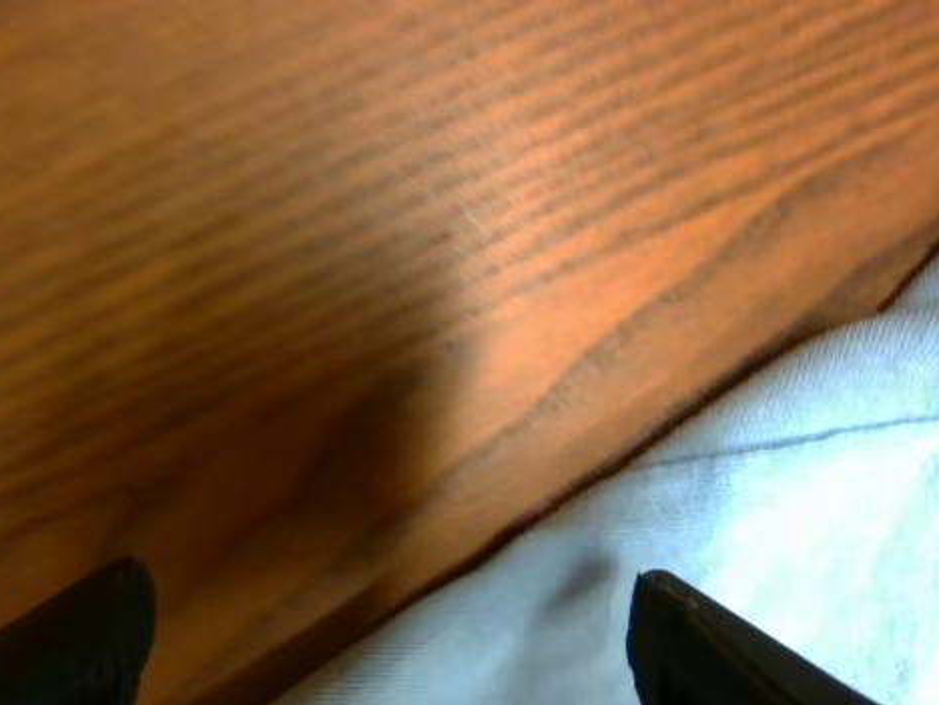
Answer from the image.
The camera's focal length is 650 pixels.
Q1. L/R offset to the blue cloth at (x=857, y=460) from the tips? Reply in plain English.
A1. Approximately 8.7 centimetres right.

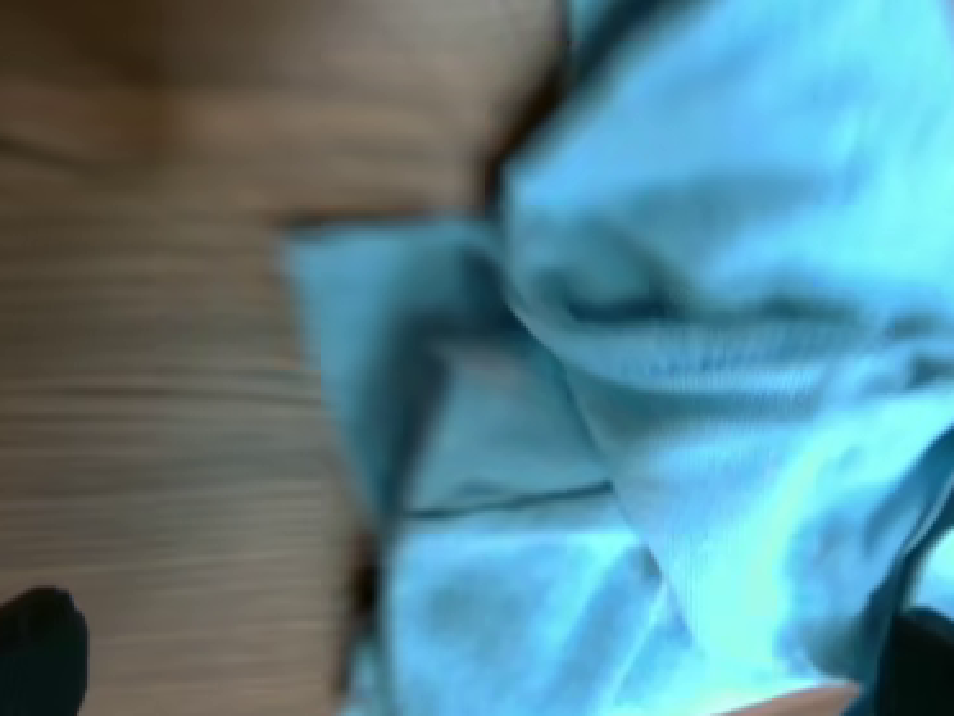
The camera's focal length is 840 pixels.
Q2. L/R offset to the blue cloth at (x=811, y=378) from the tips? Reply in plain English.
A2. Approximately 6.2 centimetres right.

